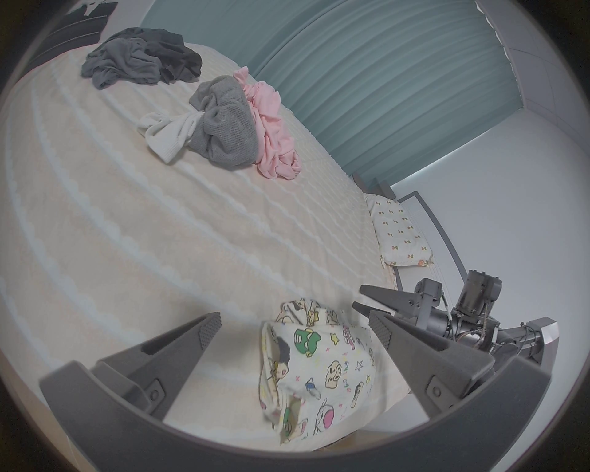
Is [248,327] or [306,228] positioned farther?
[306,228]

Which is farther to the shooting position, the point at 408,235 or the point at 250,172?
the point at 408,235

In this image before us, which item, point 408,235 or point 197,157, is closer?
point 197,157

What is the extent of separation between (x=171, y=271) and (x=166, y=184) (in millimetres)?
125

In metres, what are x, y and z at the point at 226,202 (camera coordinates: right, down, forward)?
(-0.114, -0.057, 0.252)

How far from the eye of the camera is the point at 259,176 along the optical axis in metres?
0.35

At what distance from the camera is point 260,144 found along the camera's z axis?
0.31 m

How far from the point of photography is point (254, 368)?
0.547ft

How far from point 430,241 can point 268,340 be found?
1.26 metres

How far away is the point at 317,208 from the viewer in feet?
1.62

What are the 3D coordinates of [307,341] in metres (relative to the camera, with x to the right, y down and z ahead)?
(0.019, 0.155, 0.208)

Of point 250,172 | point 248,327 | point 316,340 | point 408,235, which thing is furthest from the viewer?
point 408,235

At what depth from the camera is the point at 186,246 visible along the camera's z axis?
17.8 centimetres

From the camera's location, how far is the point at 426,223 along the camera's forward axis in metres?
1.02

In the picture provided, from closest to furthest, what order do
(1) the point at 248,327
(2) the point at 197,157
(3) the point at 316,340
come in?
(1) the point at 248,327, (3) the point at 316,340, (2) the point at 197,157

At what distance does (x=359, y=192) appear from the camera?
119.8 centimetres

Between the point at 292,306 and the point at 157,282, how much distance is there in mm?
195

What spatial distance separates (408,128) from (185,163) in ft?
5.75

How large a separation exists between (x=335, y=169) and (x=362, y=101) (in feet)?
2.49

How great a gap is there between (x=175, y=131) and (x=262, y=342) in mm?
338

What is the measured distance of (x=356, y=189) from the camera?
118.4 centimetres

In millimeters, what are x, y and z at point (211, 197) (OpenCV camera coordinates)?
(-132, -63, 235)

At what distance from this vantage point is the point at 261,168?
346mm
